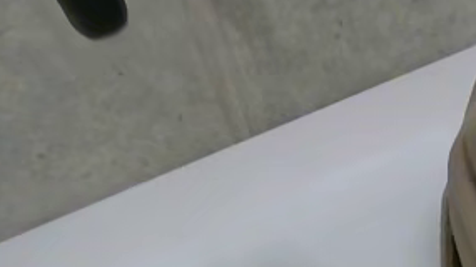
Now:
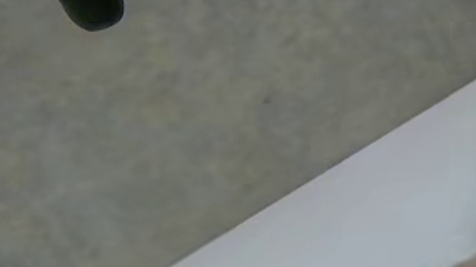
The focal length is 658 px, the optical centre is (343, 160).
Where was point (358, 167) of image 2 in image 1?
[65, 233]
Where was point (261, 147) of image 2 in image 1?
out of view
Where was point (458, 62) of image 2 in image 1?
[229, 112]
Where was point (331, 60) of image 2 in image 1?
[50, 79]
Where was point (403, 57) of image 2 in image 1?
[156, 93]
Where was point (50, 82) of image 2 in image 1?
out of view
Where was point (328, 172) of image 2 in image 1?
[21, 236]
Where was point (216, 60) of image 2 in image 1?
out of view
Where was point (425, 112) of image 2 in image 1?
[176, 170]
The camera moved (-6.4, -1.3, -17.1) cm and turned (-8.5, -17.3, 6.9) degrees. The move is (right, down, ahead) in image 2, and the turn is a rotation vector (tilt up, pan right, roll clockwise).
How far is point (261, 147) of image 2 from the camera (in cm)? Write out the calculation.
Same point in image 1: out of view, so can't triangulate
Estimated depth: about 70.0 cm
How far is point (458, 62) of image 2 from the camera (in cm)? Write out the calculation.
Same point in image 1: (229, 112)
Lens distortion: small
With the camera's turn undone = (229, 112) rotated by (8.5, 17.3, -6.9) degrees = (418, 15)
Parallax in y = 15 - 62 = -47 px
Pixels from centre = 15 - 160 = -145 px
Depth = (focal length * move down - pixels from centre * move ahead) / parallax = (658 * (-1.3) - (-145) * (-17.1)) / (-47) = (-855.4 - 2479.5) / (-47) = -3334.9 / (-47) = 71.0 cm
